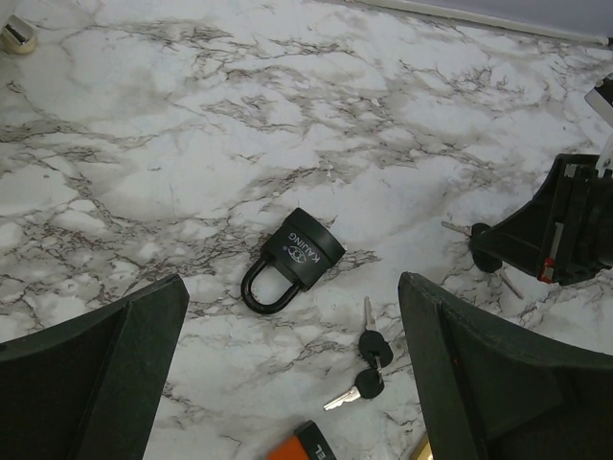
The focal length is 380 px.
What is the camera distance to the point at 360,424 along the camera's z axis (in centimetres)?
29.8

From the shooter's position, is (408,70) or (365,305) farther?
(408,70)

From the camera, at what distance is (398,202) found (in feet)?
1.26

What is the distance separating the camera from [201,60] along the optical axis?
0.37 meters

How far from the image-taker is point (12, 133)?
292mm

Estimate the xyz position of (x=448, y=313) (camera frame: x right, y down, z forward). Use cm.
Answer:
(3.7, 2.1, 10.0)

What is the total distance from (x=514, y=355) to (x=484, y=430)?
0.84 inches

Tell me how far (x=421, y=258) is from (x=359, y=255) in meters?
0.07

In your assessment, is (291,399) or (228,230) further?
(228,230)

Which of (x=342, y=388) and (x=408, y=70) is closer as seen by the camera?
(x=342, y=388)

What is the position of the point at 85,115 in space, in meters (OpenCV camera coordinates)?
(-0.190, -0.101, 0.315)

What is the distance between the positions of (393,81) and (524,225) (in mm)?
227

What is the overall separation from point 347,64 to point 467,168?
7.23 inches

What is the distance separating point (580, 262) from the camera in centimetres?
28.1

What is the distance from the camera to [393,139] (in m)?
0.41

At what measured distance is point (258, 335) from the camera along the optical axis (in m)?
0.30

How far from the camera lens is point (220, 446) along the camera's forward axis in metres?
0.26

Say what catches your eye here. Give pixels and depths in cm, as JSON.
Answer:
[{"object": "black padlock", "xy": [295, 257], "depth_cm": 30.2}]
